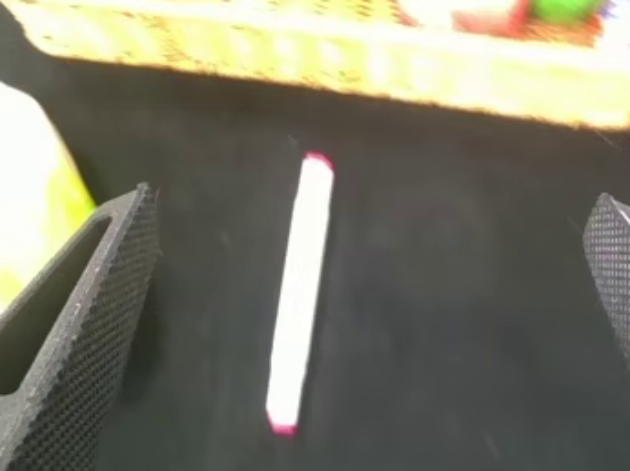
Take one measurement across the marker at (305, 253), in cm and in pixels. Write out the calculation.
Physical size ≈ 16.0 cm
Endpoints: (278, 433), (321, 154)
Size in the image = √((321 − 278)² + (433 − 154)²) = 282 px
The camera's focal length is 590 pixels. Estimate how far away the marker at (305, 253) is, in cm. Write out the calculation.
Depth = focal length × physical size ÷ size in the image = 590 × 16.0 ÷ 282 = 33.5 cm
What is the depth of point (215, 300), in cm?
33.9
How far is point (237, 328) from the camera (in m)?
0.335
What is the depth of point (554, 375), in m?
0.319
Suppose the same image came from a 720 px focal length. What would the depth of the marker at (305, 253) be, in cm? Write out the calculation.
Depth = focal length × physical size ÷ size in the image = 720 × 16.0 ÷ 282 = 40.9 cm
